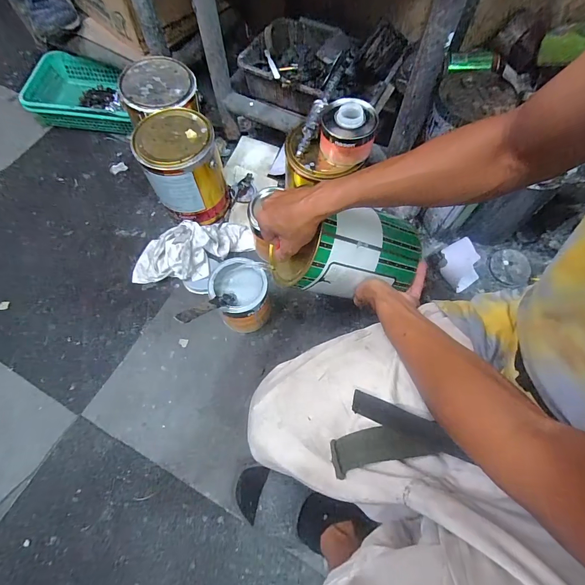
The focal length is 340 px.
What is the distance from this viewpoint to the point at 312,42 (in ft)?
2.511

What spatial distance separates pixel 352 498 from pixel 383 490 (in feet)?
0.126

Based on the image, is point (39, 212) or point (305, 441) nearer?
point (305, 441)

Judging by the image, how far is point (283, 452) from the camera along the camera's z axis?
1.263ft

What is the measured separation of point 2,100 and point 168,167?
31.92 inches

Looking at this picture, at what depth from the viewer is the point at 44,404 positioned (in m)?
0.638

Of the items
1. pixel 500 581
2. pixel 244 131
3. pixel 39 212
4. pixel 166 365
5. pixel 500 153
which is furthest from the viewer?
pixel 244 131

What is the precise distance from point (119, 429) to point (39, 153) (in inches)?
28.81

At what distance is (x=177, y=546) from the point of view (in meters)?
0.557

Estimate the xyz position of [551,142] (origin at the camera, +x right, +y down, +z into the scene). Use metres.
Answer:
(0.229, -0.133, 0.300)

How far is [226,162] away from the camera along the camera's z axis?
90.1 centimetres

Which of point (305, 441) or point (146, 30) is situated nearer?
point (305, 441)

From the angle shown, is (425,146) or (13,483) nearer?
(425,146)

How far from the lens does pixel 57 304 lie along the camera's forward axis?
724 millimetres

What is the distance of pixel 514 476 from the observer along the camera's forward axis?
0.223 metres

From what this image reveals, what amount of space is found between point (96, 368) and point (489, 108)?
0.959 meters

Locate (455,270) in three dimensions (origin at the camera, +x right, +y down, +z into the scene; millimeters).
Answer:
(345, -46, 717)

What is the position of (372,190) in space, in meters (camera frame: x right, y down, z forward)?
(0.095, -0.122, 0.404)

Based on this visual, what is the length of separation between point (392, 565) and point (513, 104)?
0.838 metres

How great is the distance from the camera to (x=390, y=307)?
431 mm

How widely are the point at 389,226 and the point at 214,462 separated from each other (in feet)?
1.694

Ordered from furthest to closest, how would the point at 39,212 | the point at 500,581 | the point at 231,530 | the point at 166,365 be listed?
the point at 39,212
the point at 166,365
the point at 231,530
the point at 500,581

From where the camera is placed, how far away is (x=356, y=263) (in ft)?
1.661
